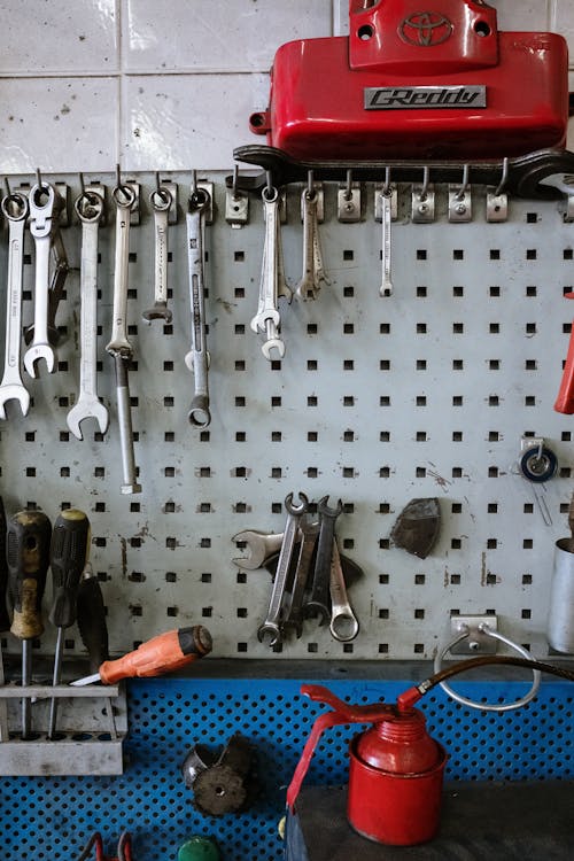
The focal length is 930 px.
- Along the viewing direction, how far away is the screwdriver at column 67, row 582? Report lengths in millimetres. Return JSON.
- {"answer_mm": 918}
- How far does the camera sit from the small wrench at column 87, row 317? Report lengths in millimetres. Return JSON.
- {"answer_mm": 943}
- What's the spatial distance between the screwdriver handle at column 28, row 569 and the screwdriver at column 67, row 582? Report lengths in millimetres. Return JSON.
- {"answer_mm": 41}
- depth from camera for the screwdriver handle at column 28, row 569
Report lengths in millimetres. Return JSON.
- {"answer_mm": 921}
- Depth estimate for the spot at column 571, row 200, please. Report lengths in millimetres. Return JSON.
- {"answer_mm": 949}
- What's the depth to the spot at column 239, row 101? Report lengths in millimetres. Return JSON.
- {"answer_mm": 1032}
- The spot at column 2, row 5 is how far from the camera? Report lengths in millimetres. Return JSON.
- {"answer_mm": 1040}
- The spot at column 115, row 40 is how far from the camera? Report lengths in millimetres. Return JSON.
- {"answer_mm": 1037}
